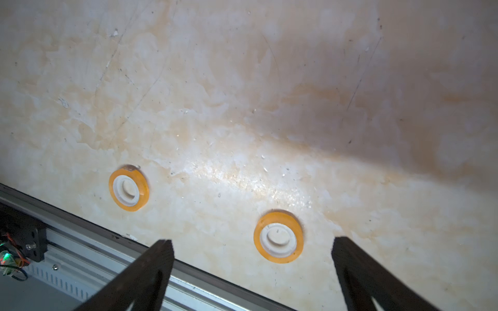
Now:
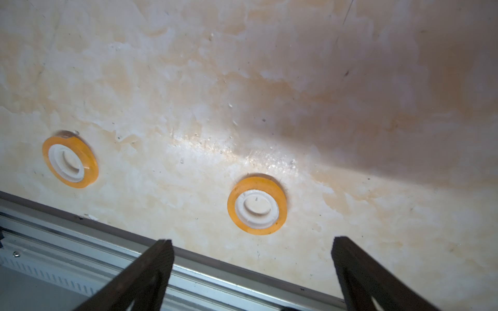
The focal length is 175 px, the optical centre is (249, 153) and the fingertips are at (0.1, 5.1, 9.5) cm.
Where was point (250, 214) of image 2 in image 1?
[271, 244]
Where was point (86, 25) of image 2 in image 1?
[166, 96]
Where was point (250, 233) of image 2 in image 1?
[270, 261]
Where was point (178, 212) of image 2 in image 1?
[209, 238]
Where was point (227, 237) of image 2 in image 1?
[249, 264]
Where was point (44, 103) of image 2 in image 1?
[119, 144]
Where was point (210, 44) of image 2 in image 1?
[253, 115]
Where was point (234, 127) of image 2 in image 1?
[264, 173]
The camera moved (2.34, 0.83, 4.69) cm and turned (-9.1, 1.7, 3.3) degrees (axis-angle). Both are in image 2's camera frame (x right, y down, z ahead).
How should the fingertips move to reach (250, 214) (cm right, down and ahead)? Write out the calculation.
In image 1: (271, 244)
Lens distortion: small
With the camera's turn undone = (271, 244) rotated by (9.1, -1.7, -3.3) degrees = (269, 210)
Parallax in x = 269 - 250 = 19 px
Pixels from centre = 269 - 249 = 20 px
Depth = (focal length * move right - pixels from centre * move ahead) / parallax = (175 * 2.34 - 20 * 4.69) / 19 = (409.5 - 93.8) / 19 = 315.7 / 19 = 16.6 cm
Right of the camera ≈ 0.1 cm
Down from the camera ≈ 5.4 cm
From the fingertips = (right, down, depth) - fingertips = (0.1, 5.4, 16.6) - (0.1, 5.1, 9.5) = (0.0, 0.3, 7.1) cm
Between the fingers? no
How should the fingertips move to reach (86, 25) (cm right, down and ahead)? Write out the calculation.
In image 1: (166, 96)
Lens distortion: small
With the camera's turn undone = (166, 96) rotated by (9.1, -1.7, -3.3) degrees = (149, 68)
Parallax in x = 149 - 86 = 63 px
Pixels from centre = 149 - 249 = -100 px
Depth = (focal length * move right - pixels from centre * move ahead) / parallax = (175 * 2.34 - (-100) * 4.69) / 63 = (409.5 - (-469)) / 63 = 878.5 / 63 = 13.9 cm
Right of the camera ≈ -13.0 cm
Down from the camera ≈ -9.5 cm
From the fingertips = (right, down, depth) - fingertips = (-13.0, -9.5, 13.9) - (0.1, 5.1, 9.5) = (-13.1, -14.6, 4.4) cm
Between the fingers? no
